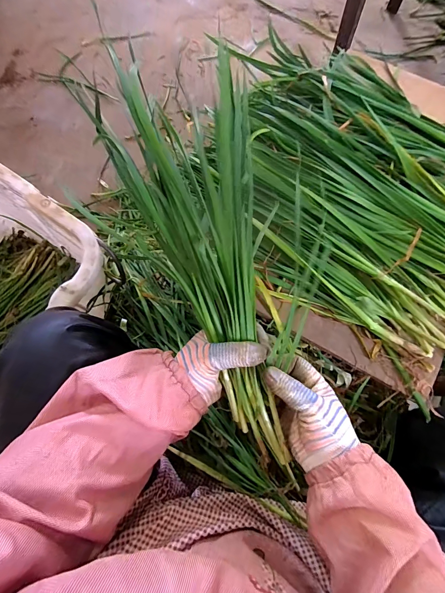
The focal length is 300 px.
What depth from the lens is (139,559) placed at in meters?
0.23

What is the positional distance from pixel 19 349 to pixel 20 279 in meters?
0.49

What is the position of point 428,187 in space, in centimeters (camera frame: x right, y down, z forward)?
(27.6, -14.6, 40.6)

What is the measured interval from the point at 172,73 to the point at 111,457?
1206mm

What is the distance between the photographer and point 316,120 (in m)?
0.45

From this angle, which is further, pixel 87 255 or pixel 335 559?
pixel 87 255

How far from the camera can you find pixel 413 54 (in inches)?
43.23

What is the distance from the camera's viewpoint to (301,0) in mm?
1162

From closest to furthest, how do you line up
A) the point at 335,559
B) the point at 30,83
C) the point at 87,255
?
the point at 335,559
the point at 87,255
the point at 30,83

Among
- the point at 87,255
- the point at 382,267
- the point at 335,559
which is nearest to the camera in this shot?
the point at 335,559

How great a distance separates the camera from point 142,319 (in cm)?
51.9

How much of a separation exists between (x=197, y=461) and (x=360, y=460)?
0.24m

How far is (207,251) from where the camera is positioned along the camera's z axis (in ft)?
0.96

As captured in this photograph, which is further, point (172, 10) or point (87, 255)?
point (172, 10)

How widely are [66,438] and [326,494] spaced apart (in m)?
0.24

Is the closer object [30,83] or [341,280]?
[341,280]

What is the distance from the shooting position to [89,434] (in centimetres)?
28.0

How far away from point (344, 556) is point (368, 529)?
36mm

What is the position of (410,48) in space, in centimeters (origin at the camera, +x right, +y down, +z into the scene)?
(68.5, -90.2, 110.4)

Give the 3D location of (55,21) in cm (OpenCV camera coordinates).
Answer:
(-65.1, -107.1, 118.3)

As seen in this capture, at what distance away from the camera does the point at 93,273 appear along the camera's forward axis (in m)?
0.46

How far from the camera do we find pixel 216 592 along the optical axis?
0.21m

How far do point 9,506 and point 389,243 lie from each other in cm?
46.0
